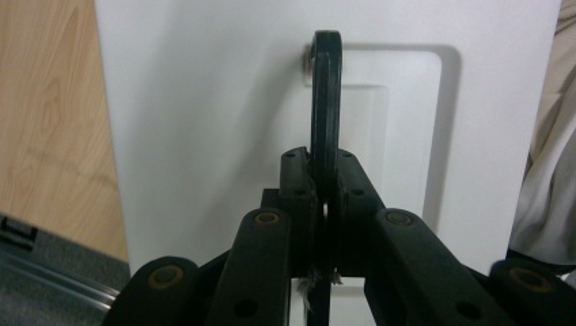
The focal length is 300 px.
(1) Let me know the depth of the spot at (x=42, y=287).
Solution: 42.9 inches
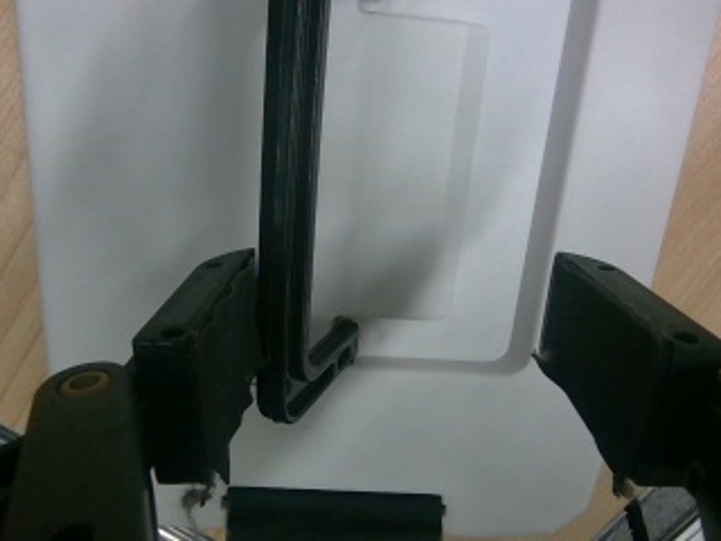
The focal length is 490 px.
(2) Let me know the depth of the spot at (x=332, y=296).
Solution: 5.6 inches
